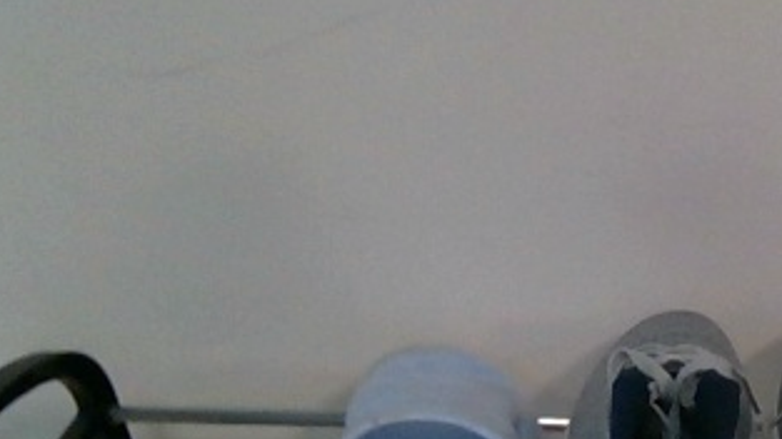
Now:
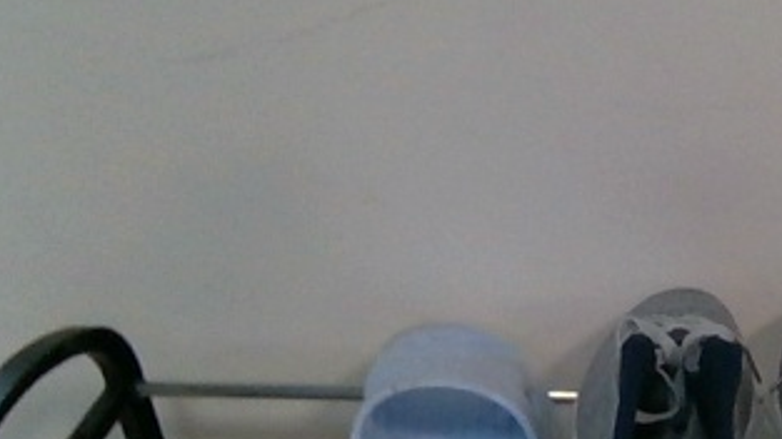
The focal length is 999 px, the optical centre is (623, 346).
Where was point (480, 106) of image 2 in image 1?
[467, 123]
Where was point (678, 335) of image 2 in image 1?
[673, 367]
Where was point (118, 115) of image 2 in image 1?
[89, 133]
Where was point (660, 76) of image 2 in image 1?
[655, 92]
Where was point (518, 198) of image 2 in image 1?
[507, 218]
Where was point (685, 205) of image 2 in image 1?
[681, 226]
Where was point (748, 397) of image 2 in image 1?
[746, 430]
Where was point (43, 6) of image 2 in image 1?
[8, 19]
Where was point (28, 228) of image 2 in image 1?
out of view
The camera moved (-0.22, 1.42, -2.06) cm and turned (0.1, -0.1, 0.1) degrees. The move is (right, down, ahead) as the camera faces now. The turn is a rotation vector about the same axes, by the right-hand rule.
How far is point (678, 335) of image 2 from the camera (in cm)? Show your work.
Match in image 1: (673, 367)
Lens distortion: small
With the camera's turn undone = (673, 367) rotated by (-0.1, 0.1, -0.1) degrees = (675, 369)
Parallax in y = 369 - 335 = 34 px
Pixels from centre = 369 - 346 = 23 px
Depth = (focal length × move down - pixels from centre × move ahead) / parallax = (999 × 1.42 - 23 × (-2.06)) / 34 = (1418.58 - (-47.38)) / 34 = 1465.96 / 34 = 43.1 cm
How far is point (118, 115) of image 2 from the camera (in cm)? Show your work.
Match in image 1: (89, 133)
Lens distortion: small
With the camera's turn undone = (89, 133) rotated by (-0.1, 0.1, -0.1) degrees = (91, 136)
Parallax in x = 91 - 118 = -27 px
Pixels from centre = 91 - 623 = -532 px
Depth = (focal length × move right - pixels from centre × move ahead) / parallax = (999 × (-0.22) - (-532) × (-2.06)) / (-27) = (-219.78 - 1095.92) / (-27) = -1315.7 / (-27) = 48.7 cm
